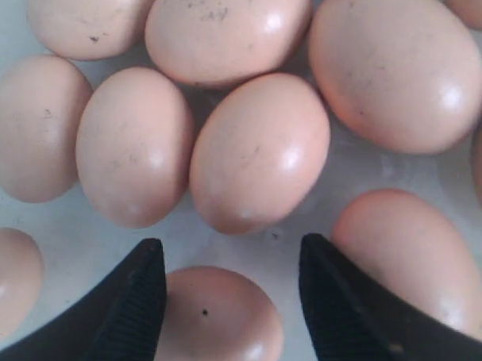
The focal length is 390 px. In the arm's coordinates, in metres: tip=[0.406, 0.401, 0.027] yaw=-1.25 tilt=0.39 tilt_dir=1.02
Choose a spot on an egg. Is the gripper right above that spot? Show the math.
Egg: at (38, 101)
Going straight down, the gripper lands at: (234, 263)
Gap right in the image ≈ -0.073 m
Gap up in the image ≈ 0.051 m
Image right, in the arm's axes = (cos(yaw), sin(yaw)) = (cos(-1.25), sin(-1.25)) = (0.315, -0.949)
Image up, in the arm's axes = (-sin(yaw), cos(yaw)) = (0.949, 0.315)
Move = gap right × image right + gap up × image up = -0.073 × (0.315, -0.949) + 0.051 × (0.949, 0.315) = (0.025, 0.085) m
Goal = tip + move = (0.406, 0.401) + (0.025, 0.085) = (0.431, 0.486) m
Distance to move = √(0.025² + 0.085²) = 0.089 m
Lined up (within 0.02 m)? 0.089 ≥ 0.02, so no
